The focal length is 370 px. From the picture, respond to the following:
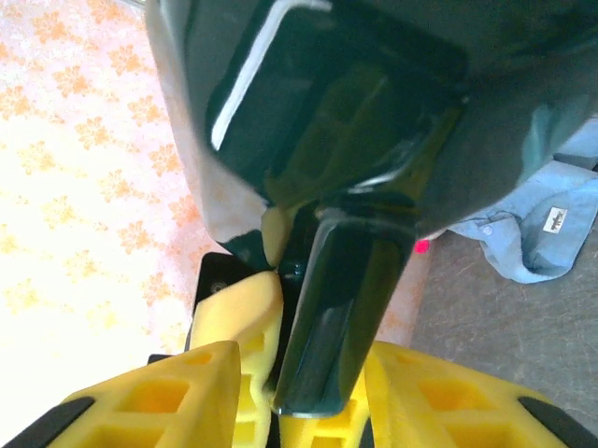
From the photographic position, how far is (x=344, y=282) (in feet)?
0.21

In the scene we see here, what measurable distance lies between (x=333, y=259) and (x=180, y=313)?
617 millimetres

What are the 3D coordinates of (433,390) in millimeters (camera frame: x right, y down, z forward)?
(25, 33, 70)

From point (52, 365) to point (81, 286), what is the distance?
0.13m

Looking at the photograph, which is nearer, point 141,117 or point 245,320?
point 245,320

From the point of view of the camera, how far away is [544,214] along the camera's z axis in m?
0.47

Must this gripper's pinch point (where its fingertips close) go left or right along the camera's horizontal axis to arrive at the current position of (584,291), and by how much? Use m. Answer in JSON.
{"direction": "right", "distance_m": 0.315}

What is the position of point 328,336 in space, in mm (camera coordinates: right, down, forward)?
(5, 21, 68)

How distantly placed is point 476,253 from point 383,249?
0.59 meters

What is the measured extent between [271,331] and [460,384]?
0.156 ft

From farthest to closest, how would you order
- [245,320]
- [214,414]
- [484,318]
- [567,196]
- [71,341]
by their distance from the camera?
[71,341] > [484,318] > [567,196] > [245,320] > [214,414]

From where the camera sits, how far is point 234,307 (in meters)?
0.11

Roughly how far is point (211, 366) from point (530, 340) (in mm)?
492

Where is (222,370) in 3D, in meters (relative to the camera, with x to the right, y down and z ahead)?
(-0.016, 0.031, 0.075)

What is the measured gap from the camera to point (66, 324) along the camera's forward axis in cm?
57.7

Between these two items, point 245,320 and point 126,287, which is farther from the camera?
point 126,287

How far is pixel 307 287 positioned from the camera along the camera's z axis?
68mm

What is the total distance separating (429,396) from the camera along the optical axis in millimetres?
70

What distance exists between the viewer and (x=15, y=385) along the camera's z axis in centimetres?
55.2

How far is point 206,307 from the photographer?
11.9 centimetres

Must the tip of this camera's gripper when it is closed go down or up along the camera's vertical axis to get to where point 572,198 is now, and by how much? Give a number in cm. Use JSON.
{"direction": "up", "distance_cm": 6.3}

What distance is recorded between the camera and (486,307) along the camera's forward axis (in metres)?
0.53

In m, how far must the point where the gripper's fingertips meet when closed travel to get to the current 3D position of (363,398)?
0.03

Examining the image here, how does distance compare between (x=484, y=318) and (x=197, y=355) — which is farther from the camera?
(x=484, y=318)

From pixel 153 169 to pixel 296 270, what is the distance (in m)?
0.60

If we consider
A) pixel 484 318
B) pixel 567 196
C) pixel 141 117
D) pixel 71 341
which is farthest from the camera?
pixel 141 117

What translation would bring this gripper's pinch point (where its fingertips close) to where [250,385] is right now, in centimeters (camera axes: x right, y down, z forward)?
(-1.5, 1.0, 0.6)
